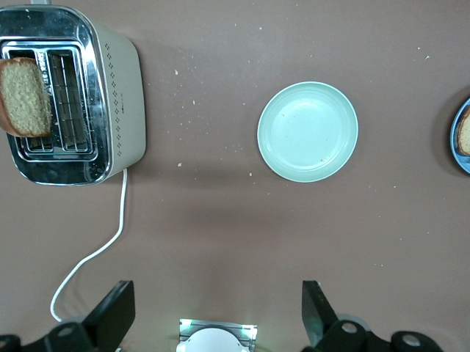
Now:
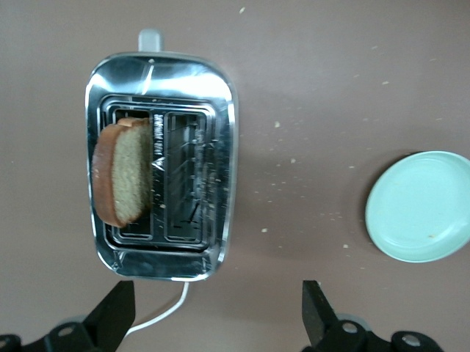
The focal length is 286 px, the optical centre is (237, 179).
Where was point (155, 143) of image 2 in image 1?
[42, 74]
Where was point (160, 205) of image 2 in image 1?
[55, 123]
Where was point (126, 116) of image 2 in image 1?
[19, 56]
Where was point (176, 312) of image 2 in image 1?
[119, 243]
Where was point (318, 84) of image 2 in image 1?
[205, 35]
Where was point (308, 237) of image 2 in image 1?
[218, 169]
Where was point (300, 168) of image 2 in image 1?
[201, 108]
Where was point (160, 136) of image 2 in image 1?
[45, 68]
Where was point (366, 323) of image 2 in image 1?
[280, 243]
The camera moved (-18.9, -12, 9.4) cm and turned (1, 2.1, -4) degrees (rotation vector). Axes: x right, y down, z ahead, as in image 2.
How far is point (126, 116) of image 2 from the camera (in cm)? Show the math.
Same point in image 1: (19, 56)
Lens distortion: small
Without the rotation = (19, 56) rotated by (-1, -2.1, 4) degrees = (13, 43)
Disparity in x = 13 − 126 = -113 px
Pixels from centre = 13 − 237 = -224 px
Depth = (focal length × move right − pixels from centre × move ahead) / disparity = (286 × (-18.9) − (-224) × 9.4) / (-113) = (-5405.4 − (-2105.6)) / (-113) = -3299.8 / (-113) = 29.2 cm
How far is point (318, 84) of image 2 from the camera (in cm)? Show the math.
Same point in image 1: (205, 35)
Lens distortion: small
Without the rotation = (205, 35) rotated by (-1, -2.1, 4) degrees = (205, 38)
Disparity in x = 205 − 318 = -113 px
Pixels from centre = 205 − 237 = -32 px
Depth = (focal length × move right − pixels from centre × move ahead) / disparity = (286 × (-18.9) − (-32) × 9.4) / (-113) = (-5405.4 − (-300.8)) / (-113) = -5104.6 / (-113) = 45.2 cm
